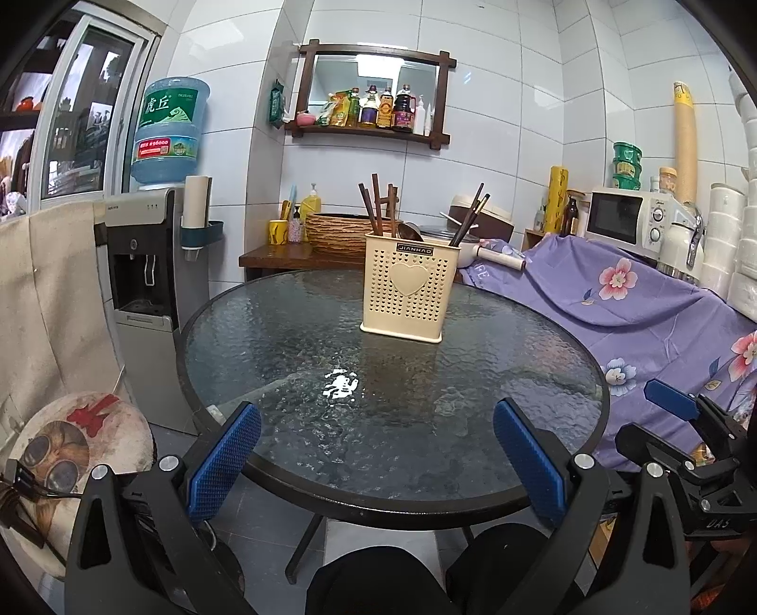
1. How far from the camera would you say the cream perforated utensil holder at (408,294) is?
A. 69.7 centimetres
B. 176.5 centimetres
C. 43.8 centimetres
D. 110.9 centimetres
C. 43.8 centimetres
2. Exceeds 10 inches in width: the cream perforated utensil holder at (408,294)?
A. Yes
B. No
B. No
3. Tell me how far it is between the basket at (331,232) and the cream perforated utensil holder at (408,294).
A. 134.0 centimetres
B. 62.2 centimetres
B. 62.2 centimetres
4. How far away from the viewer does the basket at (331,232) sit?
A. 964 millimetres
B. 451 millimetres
A. 964 millimetres
